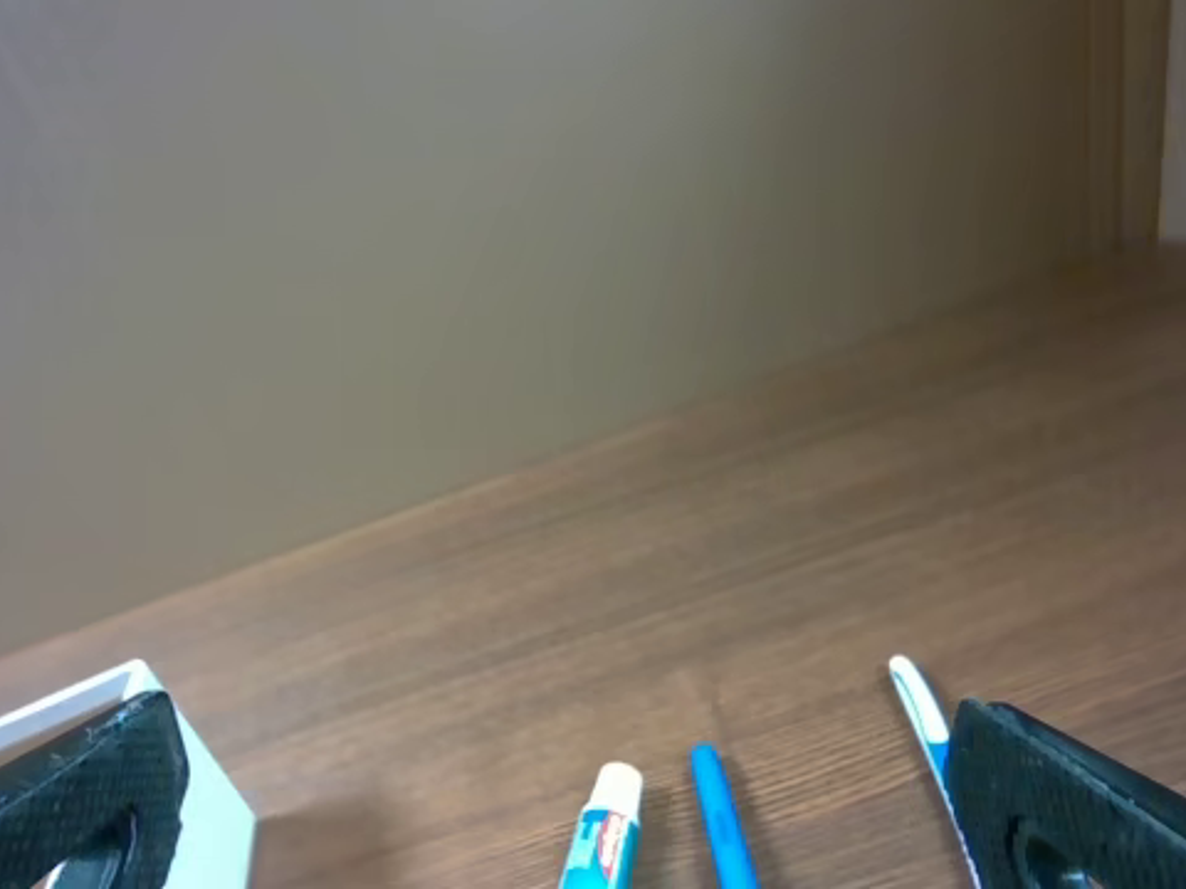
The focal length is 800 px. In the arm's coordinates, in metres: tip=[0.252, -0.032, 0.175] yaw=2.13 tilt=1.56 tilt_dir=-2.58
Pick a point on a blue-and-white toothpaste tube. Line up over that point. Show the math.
Blue-and-white toothpaste tube: at (596, 843)
Spot straight below the gripper: below the image
Offset right in the image ≈ -0.051 m
Offset up in the image ≈ 0.126 m
Image right, in the arm's axes = (cos(yaw), sin(yaw)) = (cos(2.13), sin(2.13)) = (-0.531, 0.848)
Image up, in the arm's axes = (-sin(yaw), cos(yaw)) = (-0.848, -0.531)
Move = offset right × image right + offset up × image up = -0.051 × (-0.531, 0.848) + 0.126 × (-0.848, -0.531) = (-0.080, -0.110) m
Goal = tip + move = (0.252, -0.032) + (-0.080, -0.110) = (0.172, -0.142) m
Distance to move = √((-0.080)² + (-0.110)²) = 0.136 m
Lined up to begin with (within 0.02 m)? 0.136 ≥ 0.02, so no
